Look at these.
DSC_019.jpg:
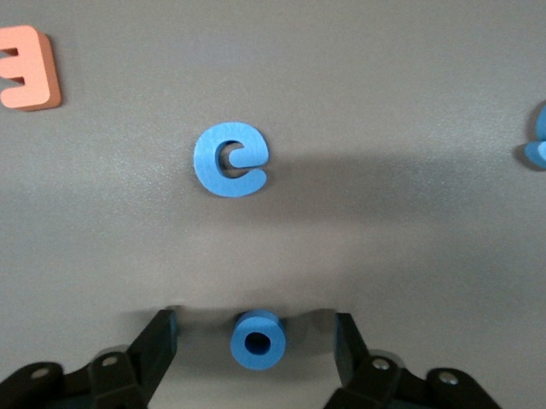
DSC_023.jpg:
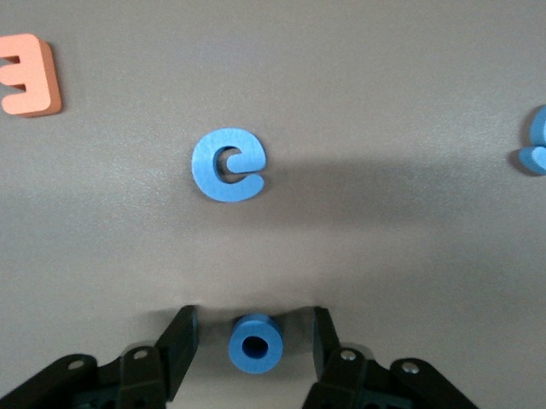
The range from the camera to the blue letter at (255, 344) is 15 cm.
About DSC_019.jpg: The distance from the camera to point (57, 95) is 14 cm.
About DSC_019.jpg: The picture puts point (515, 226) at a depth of 15 cm.
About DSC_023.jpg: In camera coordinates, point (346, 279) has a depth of 15 cm.
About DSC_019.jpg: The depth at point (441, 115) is 15 cm.
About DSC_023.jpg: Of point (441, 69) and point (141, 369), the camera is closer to point (141, 369).
